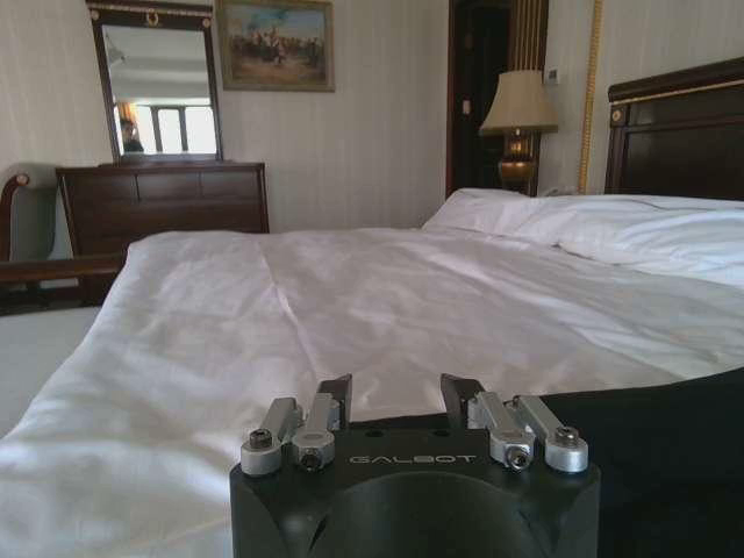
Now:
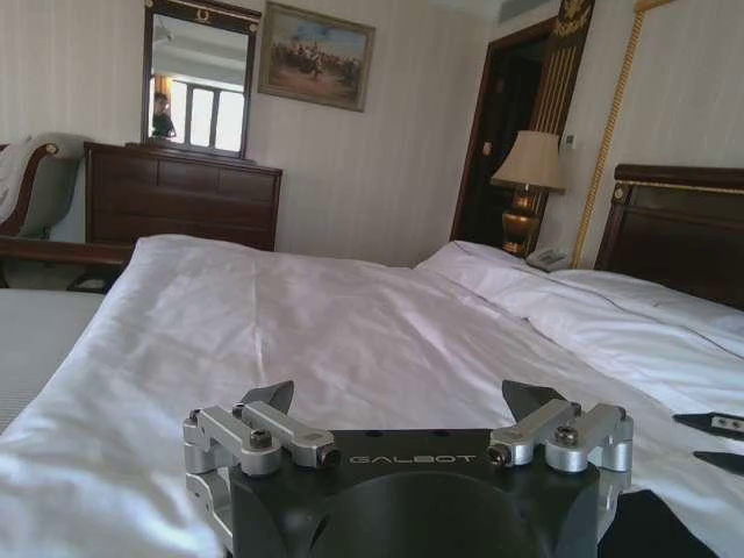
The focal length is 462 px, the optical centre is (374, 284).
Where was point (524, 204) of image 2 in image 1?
[518, 149]
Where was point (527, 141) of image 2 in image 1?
[509, 82]
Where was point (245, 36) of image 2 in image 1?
[200, 33]
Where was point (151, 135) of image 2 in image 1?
[124, 152]
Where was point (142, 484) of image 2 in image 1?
[185, 444]
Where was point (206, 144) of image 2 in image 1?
[181, 152]
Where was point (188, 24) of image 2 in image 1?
[139, 32]
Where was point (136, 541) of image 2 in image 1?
[192, 503]
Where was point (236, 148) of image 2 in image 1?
[212, 152]
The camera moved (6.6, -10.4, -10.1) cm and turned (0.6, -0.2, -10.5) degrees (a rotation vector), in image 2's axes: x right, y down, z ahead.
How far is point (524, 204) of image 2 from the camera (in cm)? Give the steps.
In image 1: (518, 149)
Lens distortion: small
Corrected for the turn = (518, 149) rotated by (-0.6, 0.2, 10.5) degrees = (541, 183)
Disparity in y = 183 − 204 = -21 px
Pixels from centre = 183 − 284 = -101 px
Depth = (focal length × move down − pixels from centre × move ahead) ÷ disparity = (462 × (-10.4) − (-101) × (-10.1)) ÷ (-21) = (-4804.8 − 1020.1) ÷ (-21) = -5824.9 ÷ (-21) = 277.4 cm
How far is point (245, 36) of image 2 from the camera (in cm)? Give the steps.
In image 1: (200, 33)
Lens distortion: small
Corrected for the turn = (200, 33) rotated by (-0.6, 0.2, 10.5) degrees = (251, 12)
Disparity in y = 12 − 36 = -24 px
Pixels from centre = 12 − 284 = -272 px
Depth = (focal length × move down − pixels from centre × move ahead) ÷ disparity = (462 × (-10.4) − (-272) × (-10.1)) ÷ (-24) = (-4804.8 − 2747.2) ÷ (-24) = -7552 ÷ (-24) = 314.7 cm
